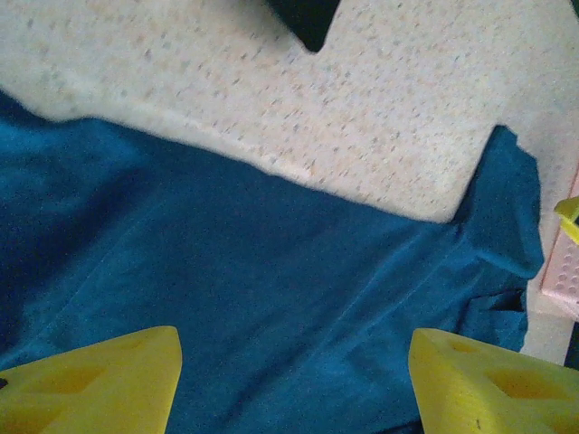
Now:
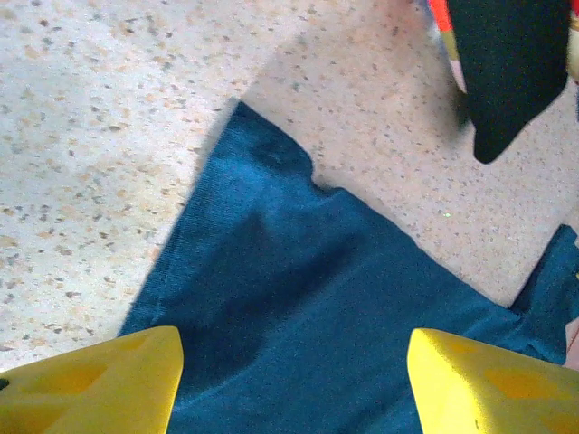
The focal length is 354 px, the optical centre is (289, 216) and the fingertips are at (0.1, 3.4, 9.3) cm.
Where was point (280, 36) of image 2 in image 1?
out of view
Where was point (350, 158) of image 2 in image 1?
[115, 81]
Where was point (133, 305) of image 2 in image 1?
out of view
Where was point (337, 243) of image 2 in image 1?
[115, 186]
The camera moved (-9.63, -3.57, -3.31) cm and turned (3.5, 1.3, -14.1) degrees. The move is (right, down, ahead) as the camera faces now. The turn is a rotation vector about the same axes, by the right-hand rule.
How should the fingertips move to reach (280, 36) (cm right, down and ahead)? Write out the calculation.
In image 1: out of view, so can't triangulate
Depth ≈ 14.7 cm
Right of the camera = (x - centre x) · depth / focal length = (280 - 289) · 14.7 / 354 = -0.4 cm
Down from the camera = (y - centre y) · depth / focal length = (36 - 216) · 14.7 / 354 = -7.5 cm
Offset = (right, down, depth) - fingertips = (-0.4, -7.5, 14.7) - (0.1, 3.4, 9.3) = (-0.5, -10.9, 5.4) cm
If I closed now, would that point be between the fingertips? no
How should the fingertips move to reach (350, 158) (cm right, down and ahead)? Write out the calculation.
In image 1: (115, 81)
Lens distortion: small
Without the rotation = (115, 81) rotated by (-3.5, -1.3, 14.1) degrees = (145, 65)
Parallax in x = 145 - 350 = -205 px
Pixels from centre = 145 - 289 = -144 px
Depth = (focal length · move right - pixels from centre · move ahead) / parallax = (354 · (-9.63) - (-144) · (-3.31)) / (-205) = (-3409.02 - 476.64) / (-205) = -3885.66 / (-205) = 19.0 cm
Right of the camera = (x - centre x) · depth / focal length = (350 - 289) · 19.0 / 354 = 3.3 cm
Down from the camera = (y - centre y) · depth / focal length = (158 - 216) · 19.0 / 354 = -3.1 cm
Offset = (right, down, depth) - fingertips = (3.3, -3.1, 19.0) - (0.1, 3.4, 9.3) = (3.2, -6.5, 9.7) cm
If I closed now, would that point be between the fingertips? no
